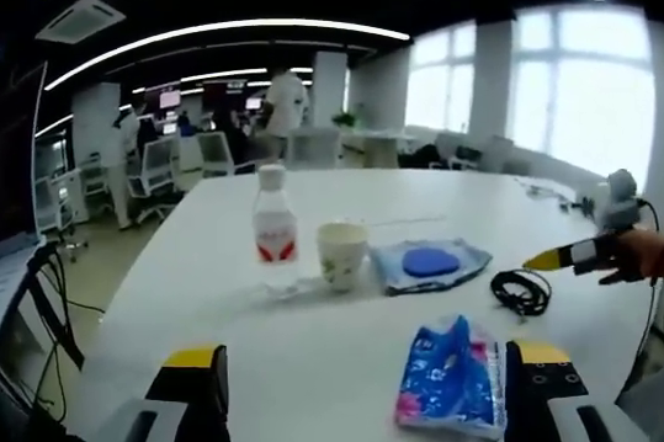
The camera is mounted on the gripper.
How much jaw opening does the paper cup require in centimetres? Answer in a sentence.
From the image, the width of the paper cup is estimated at 6.0 centimeters.

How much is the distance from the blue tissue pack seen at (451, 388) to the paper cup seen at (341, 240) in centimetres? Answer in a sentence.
The 3D distance between the blue tissue pack seen at (451, 388) and the paper cup seen at (341, 240) comes to 23.4 centimeters.

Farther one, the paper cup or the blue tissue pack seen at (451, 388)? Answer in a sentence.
In this photo, of the paper cup and the blue tissue pack seen at (451, 388), the more distant one is the paper cup.

